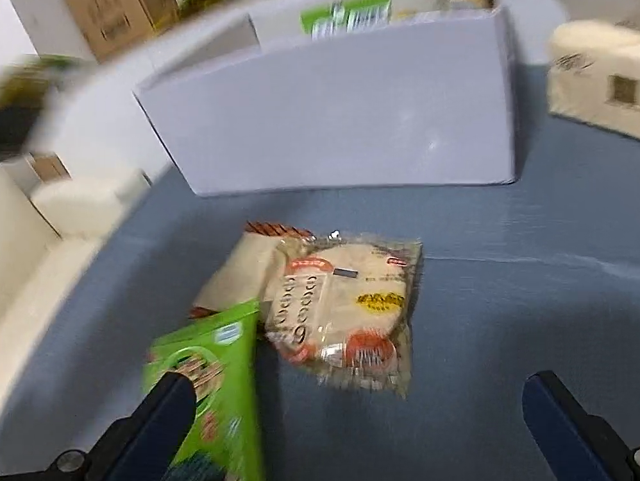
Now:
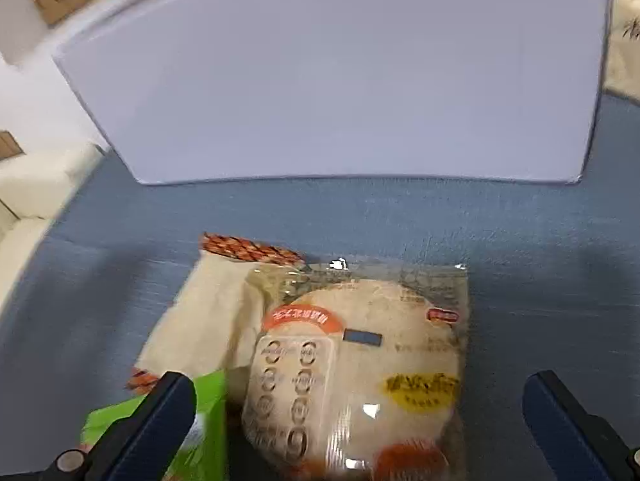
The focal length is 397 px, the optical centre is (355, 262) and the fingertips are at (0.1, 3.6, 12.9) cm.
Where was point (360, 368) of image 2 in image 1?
[342, 290]
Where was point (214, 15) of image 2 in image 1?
[256, 77]
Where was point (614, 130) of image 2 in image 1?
[554, 143]
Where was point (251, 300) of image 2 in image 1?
[277, 259]
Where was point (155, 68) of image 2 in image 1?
[214, 109]
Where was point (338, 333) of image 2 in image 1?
[331, 271]
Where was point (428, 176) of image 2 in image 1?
[403, 183]
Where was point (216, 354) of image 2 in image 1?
[252, 291]
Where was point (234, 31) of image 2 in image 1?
[269, 87]
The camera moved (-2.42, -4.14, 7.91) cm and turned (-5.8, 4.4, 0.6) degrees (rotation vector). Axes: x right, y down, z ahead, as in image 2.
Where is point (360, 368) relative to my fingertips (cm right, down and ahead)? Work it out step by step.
Match in image 1: (342, 290)
Lens distortion: small
Corrected for the turn = (342, 290) rotated by (5.8, -4.4, -0.6) degrees = (311, 250)
Shift in y = 250 - 368 = -118 px
Pixels from centre = 250 - 262 = -12 px
Depth = (focal length × move down - pixels from centre × move ahead) / shift = (397 × (-4.14) - (-12) × 7.91) / (-118) = (-1643.58 - (-94.92)) / (-118) = -1548.66 / (-118) = 13.1 cm
Right of the camera = (x - centre x) × depth / focal length = (360 - 355) × 13.1 / 397 = 0.2 cm
Down from the camera = (y - centre y) × depth / focal length = (368 - 262) × 13.1 / 397 = 3.5 cm
From the fingertips = (right, down, depth) - fingertips = (0.2, 3.5, 13.1) - (0.1, 3.6, 12.9) = (0.1, -0.1, 0.2) cm
Would the fingertips close on that exact spot? yes
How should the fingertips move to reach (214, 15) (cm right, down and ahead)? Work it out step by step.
Match in image 1: (256, 77)
Lens distortion: too large to triangulate
Estimated depth ≈ 13.6 cm
Right of the camera ≈ -5.9 cm
Down from the camera ≈ -10.4 cm
From the fingertips = (right, down, depth) - fingertips = (-5.9, -10.4, 13.6) - (0.1, 3.6, 12.9) = (-6.0, -14.0, 0.7) cm
Would the fingertips close on that exact spot? no
